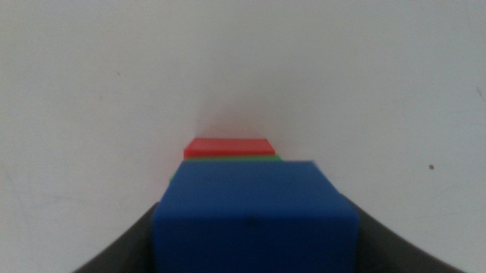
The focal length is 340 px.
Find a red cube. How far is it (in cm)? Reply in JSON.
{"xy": [230, 146], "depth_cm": 21.9}
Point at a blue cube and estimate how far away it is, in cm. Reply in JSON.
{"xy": [254, 216], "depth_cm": 10.2}
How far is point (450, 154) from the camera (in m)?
0.235
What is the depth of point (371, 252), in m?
0.084
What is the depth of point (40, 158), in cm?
22.7
